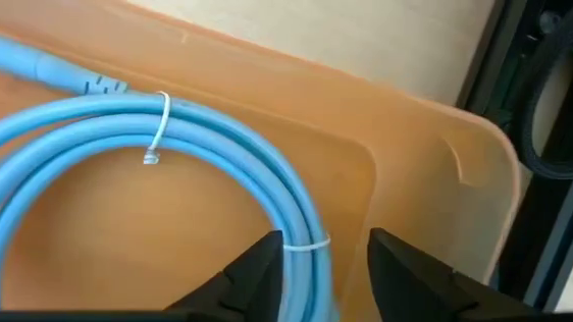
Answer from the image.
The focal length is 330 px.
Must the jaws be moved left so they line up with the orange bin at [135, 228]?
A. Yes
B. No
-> A
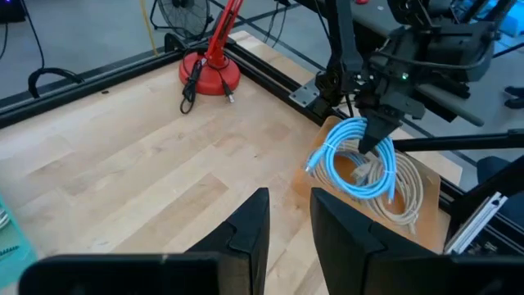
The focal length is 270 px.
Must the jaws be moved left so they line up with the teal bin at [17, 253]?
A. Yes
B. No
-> A
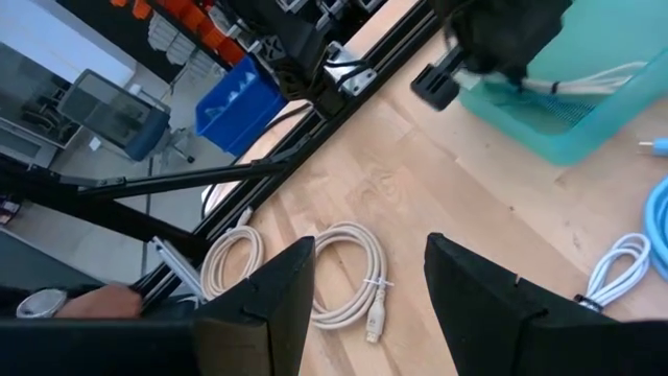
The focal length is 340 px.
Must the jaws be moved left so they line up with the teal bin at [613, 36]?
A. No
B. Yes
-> A
